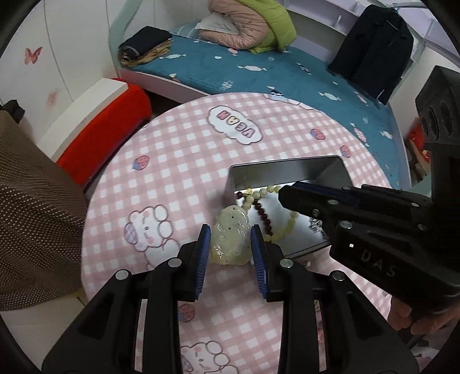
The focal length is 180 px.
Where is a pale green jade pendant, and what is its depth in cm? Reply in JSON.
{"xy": [230, 240], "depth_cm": 11.5}
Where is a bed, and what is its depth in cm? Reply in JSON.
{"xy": [259, 69], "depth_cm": 86.4}
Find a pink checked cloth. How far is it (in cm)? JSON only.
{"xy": [187, 150], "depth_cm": 23.9}
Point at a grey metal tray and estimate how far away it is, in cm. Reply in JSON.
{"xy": [287, 170], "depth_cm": 19.4}
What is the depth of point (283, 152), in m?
0.259
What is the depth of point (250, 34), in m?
0.838
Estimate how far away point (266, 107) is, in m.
0.298
